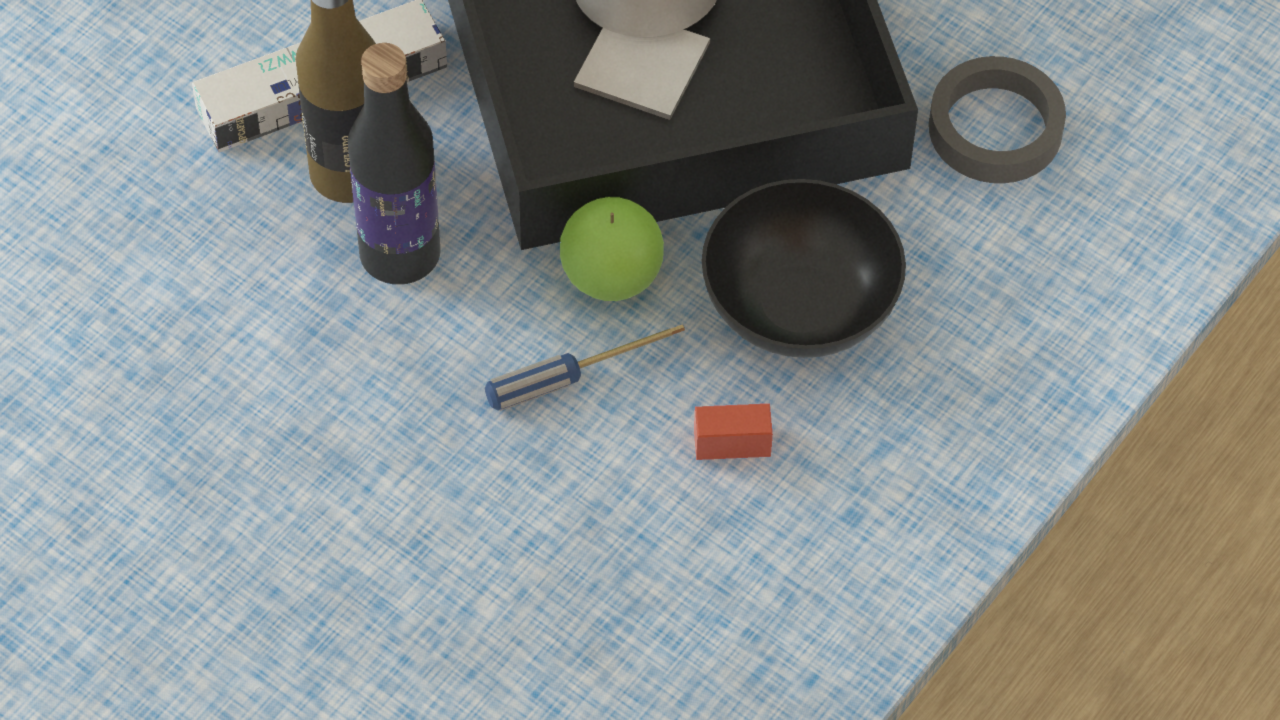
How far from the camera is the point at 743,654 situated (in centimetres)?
235.6

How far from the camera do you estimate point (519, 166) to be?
2.481 meters

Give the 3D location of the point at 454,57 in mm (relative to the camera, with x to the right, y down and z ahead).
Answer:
(-142, -231, 2627)

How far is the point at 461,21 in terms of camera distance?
8.521 ft

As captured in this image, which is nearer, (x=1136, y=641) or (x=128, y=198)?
(x=128, y=198)

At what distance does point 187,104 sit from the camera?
102.37 inches

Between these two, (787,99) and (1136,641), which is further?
(1136,641)

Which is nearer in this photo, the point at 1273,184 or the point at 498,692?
the point at 498,692

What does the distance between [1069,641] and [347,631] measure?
0.935 metres

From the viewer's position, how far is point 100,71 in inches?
102.99

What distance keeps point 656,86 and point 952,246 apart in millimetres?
259

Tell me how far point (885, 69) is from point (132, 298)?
22.85 inches

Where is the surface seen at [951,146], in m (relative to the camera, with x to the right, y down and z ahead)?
(0.232, -0.159, 2.558)

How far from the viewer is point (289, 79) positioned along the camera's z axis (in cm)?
257.1

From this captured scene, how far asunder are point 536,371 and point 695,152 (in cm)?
19.9

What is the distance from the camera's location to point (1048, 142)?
2560mm

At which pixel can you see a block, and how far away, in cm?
(733, 431), 241.3 cm

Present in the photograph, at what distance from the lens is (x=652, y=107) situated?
8.505 feet
